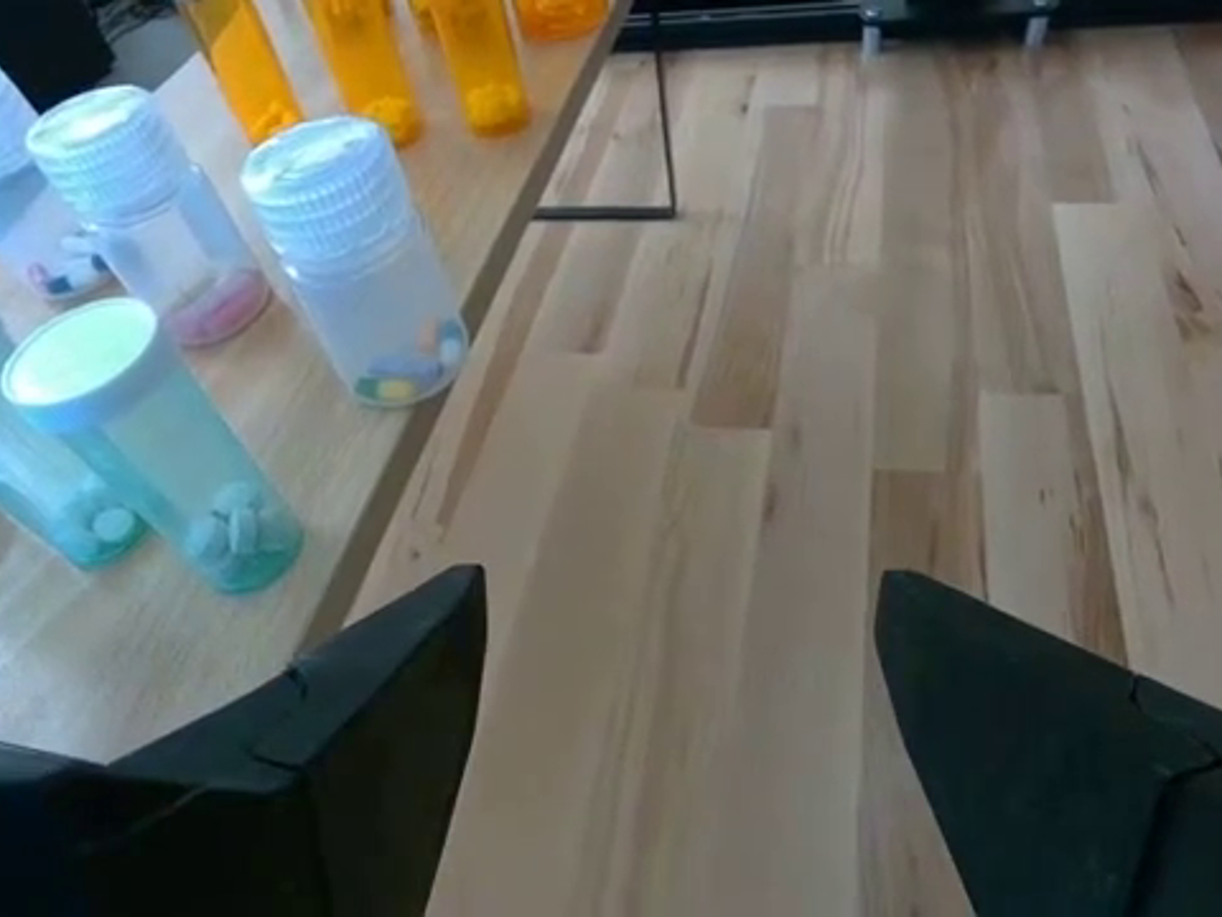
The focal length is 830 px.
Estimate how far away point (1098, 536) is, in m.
0.316
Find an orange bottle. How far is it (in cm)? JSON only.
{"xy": [266, 105], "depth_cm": 30.0}
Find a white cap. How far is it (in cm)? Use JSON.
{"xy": [105, 151], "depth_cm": 19.4}
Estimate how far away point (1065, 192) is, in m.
0.449
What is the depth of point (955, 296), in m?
0.411
